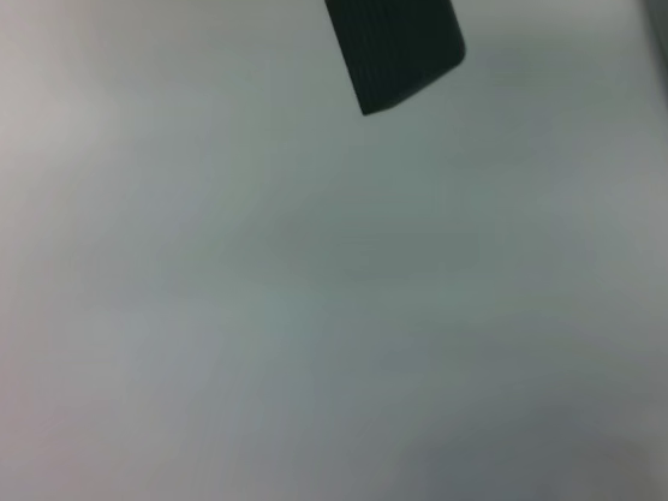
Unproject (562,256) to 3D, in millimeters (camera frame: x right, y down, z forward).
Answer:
(72, 2, 230)

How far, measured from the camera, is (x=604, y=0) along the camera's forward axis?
0.268 meters

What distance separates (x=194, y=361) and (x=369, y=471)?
0.059 meters

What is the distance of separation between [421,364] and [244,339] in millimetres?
52

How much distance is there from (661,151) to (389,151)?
9.2 centimetres

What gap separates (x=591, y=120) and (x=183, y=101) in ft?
0.454

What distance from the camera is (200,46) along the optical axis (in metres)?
0.251

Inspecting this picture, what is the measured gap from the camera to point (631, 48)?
0.261 metres

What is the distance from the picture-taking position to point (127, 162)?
0.765 feet

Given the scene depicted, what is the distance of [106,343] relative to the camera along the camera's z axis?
0.211 meters

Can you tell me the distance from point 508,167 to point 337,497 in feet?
0.388

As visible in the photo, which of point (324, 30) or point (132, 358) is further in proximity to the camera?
point (324, 30)

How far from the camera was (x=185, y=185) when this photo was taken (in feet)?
0.759

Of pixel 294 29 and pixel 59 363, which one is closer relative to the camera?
pixel 59 363

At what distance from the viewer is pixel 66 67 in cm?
24.5

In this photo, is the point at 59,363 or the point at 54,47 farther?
the point at 54,47

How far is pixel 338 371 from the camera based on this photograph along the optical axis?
0.694ft

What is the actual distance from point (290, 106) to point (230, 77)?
0.023 metres

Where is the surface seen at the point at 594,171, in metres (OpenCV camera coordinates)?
(0.087, -0.026, 0.242)

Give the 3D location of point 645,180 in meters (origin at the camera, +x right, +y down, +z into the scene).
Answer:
(0.103, -0.023, 0.241)

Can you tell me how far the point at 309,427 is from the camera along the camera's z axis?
0.674 ft
